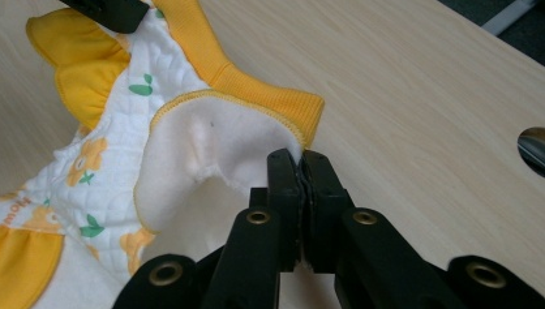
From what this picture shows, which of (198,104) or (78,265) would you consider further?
(78,265)

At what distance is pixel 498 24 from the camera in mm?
1174

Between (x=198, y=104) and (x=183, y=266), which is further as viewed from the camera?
(x=198, y=104)

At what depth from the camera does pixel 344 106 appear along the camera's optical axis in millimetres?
250

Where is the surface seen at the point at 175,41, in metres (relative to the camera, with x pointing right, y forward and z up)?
(-0.046, 0.133, 0.054)

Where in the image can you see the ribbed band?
(269,97)

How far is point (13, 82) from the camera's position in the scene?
0.841ft

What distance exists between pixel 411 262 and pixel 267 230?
30mm

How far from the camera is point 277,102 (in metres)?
0.098

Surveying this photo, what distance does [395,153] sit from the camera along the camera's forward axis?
0.232 meters

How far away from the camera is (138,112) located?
0.150 meters

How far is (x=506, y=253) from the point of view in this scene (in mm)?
201

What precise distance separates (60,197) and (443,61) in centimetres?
32.8

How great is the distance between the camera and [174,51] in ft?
0.430

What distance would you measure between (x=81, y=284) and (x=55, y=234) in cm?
4.1

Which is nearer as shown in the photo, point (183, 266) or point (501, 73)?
point (183, 266)

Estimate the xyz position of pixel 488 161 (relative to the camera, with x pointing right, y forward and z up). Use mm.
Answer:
(176, 231, -5)
